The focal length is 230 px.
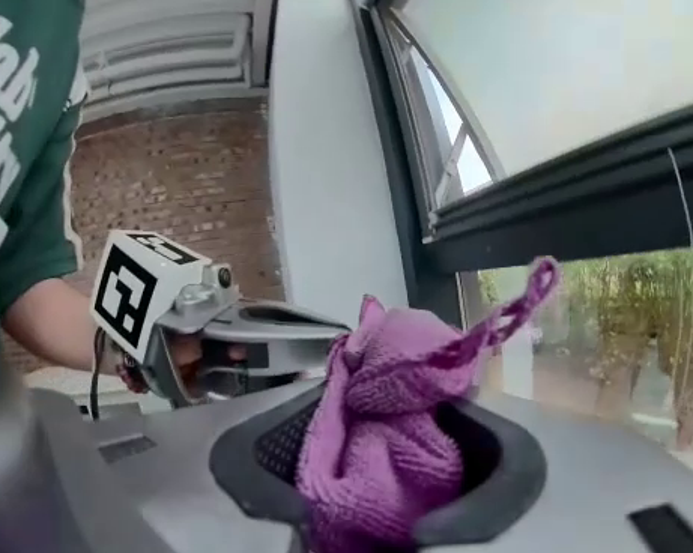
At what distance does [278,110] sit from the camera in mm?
415

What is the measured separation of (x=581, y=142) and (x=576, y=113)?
61 millimetres

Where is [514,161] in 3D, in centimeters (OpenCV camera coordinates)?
(40.8, -28.4, 42.6)

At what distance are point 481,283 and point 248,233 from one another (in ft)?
4.429

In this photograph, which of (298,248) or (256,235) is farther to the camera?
(256,235)

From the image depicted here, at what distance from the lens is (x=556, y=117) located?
0.944 feet

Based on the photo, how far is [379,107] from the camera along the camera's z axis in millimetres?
465

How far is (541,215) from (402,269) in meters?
0.308

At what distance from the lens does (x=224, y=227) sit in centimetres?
136.6

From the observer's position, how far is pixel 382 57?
1.455 ft

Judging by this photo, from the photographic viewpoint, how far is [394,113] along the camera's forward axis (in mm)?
452

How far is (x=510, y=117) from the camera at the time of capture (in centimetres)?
38.1

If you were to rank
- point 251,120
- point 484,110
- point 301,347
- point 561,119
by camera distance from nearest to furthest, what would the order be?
1. point 301,347
2. point 561,119
3. point 484,110
4. point 251,120

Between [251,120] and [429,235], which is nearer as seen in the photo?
[429,235]

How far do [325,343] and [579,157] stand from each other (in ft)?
1.074

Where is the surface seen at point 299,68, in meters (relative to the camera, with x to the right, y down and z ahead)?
(-0.130, -0.492, 0.427)

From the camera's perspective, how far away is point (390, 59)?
1.396ft

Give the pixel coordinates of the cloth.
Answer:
[379, 450]
